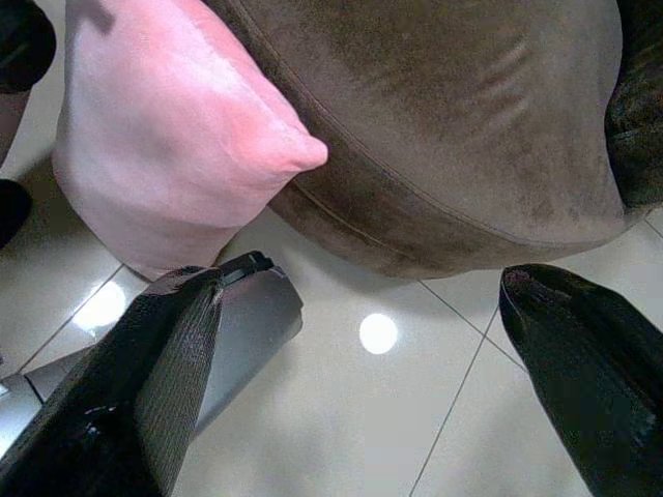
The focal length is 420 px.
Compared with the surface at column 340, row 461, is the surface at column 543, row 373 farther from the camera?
No
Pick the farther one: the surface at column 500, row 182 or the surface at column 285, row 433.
surface at column 285, row 433
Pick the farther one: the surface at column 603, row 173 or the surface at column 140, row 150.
surface at column 603, row 173
